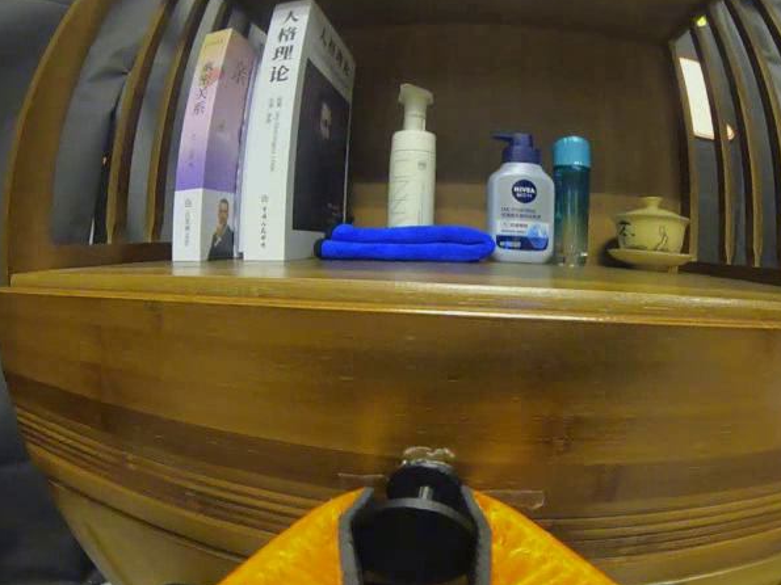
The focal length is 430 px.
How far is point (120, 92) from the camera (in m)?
0.603
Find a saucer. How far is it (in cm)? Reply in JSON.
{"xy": [651, 260], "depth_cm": 37.1}
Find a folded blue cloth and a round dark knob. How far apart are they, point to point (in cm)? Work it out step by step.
Folded blue cloth: pixel (406, 243), depth ≈ 32.9 cm
Round dark knob: pixel (418, 539), depth ≈ 10.9 cm
Difference in the image plane ≈ 14.4 cm
Depth difference = 32.9 - 10.9 = 22.0 cm
Distance = √(difference in the image plane² + depth difference²) = √(14.4² + 22.0²) = 26.3 cm
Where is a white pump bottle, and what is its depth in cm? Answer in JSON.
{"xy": [414, 165], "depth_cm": 36.9}
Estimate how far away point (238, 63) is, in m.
0.280
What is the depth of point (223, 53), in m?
0.260
